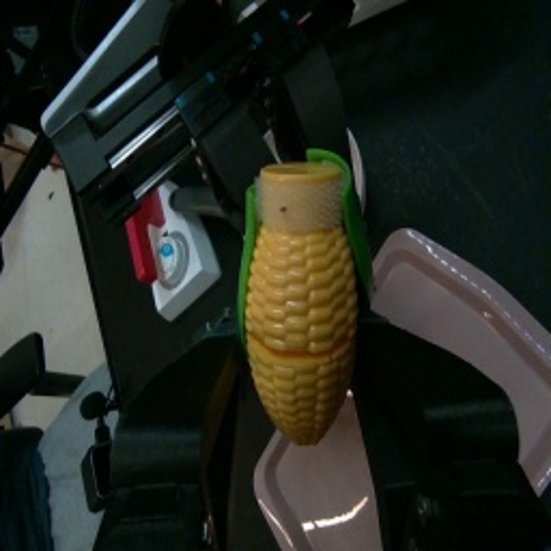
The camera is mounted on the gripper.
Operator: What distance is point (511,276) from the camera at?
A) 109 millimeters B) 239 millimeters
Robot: B)
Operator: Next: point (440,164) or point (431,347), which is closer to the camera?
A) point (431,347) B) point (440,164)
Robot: A)
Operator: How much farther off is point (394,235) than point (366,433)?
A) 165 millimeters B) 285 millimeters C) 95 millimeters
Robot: A)
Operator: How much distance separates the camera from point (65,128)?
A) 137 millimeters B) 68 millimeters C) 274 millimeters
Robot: A)
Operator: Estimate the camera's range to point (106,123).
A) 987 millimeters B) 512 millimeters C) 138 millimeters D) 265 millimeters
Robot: C)
